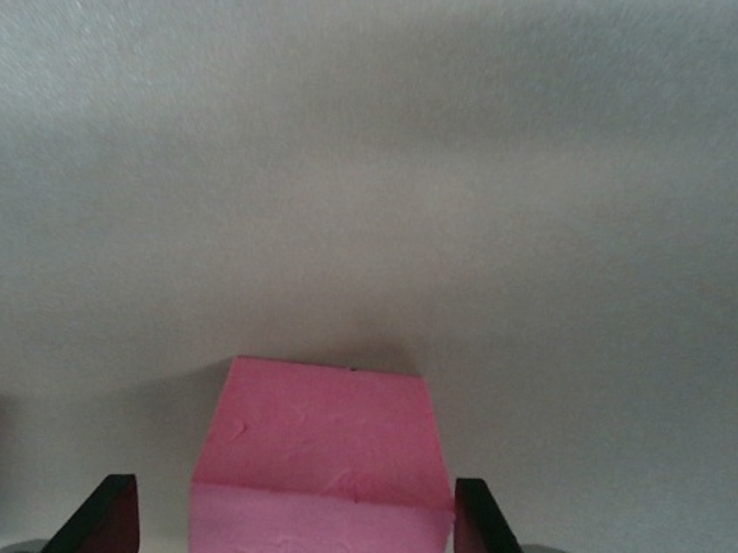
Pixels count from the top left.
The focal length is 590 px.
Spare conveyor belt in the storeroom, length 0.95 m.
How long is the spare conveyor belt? 0.95 m
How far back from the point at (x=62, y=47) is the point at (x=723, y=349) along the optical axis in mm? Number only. 35
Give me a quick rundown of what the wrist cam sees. A pink block sits at the bottom of the frame between two dark gripper fingertips. The rest of the view is a plain greyish surface with soft shadows and nothing else on it.
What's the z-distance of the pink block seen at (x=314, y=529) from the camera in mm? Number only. 130
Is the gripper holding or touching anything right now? A pink block is between the jaws and looks to be right up against the right one, but there's a clear gap on the left, so it doesn't look gripped.
